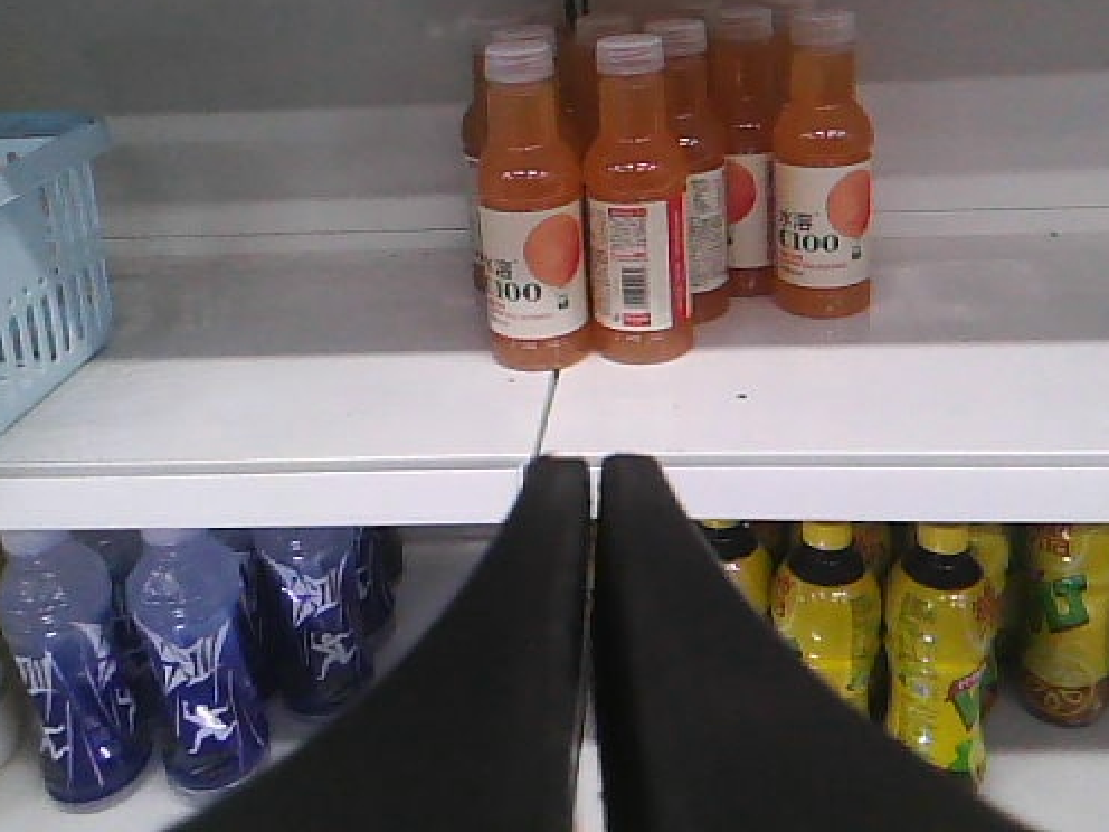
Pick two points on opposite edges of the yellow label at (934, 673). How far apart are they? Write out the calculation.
Actual span ≈ 5.3 cm
Edge pixels: (890, 671), (979, 675)
Apparent span = √((979 − 890)² + (675 − 671)²) = 89 px
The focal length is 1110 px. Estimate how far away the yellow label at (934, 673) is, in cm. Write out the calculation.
Depth = focal length × actual span / apparent span = 1110 × 5.3 / 89 = 66.1 cm
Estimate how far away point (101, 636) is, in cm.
73.3
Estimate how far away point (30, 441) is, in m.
0.634
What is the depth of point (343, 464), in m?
0.596
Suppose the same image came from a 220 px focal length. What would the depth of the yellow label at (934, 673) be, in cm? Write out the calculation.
Depth = focal length × actual span / apparent span = 220 × 5.3 / 89 = 13.1 cm
